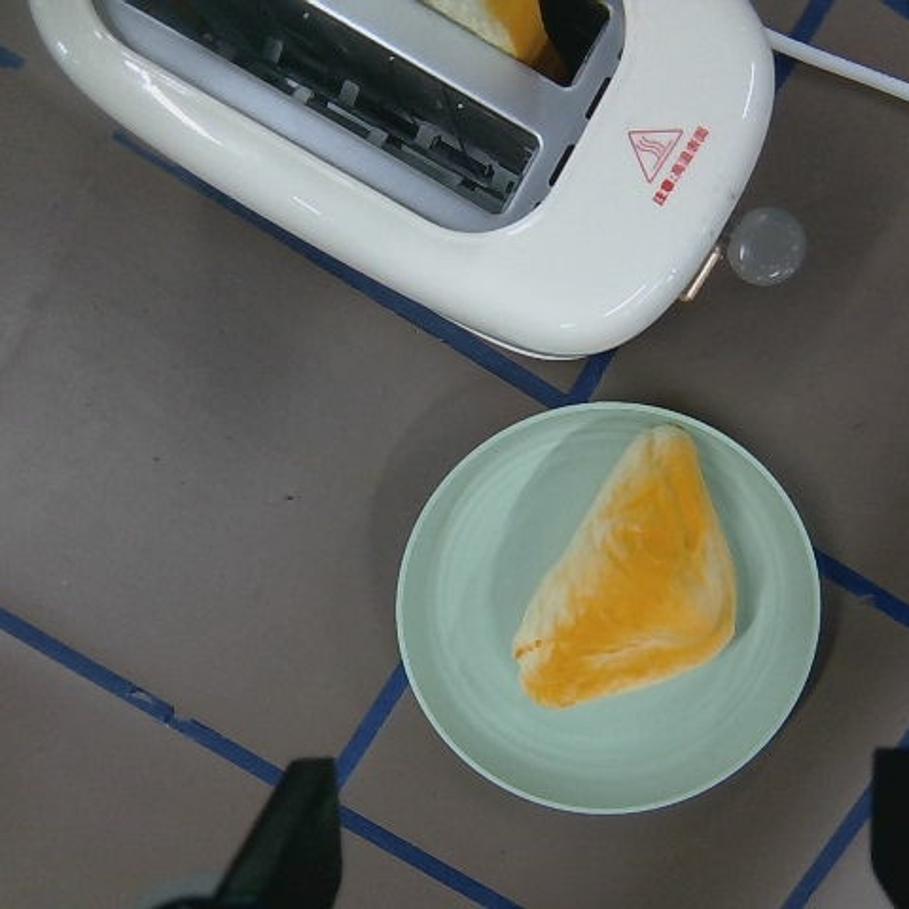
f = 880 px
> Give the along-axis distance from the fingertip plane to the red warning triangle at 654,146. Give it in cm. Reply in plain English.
Close to 11 cm.
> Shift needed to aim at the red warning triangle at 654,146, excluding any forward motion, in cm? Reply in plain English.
That's 2 cm to the right and 14 cm up.
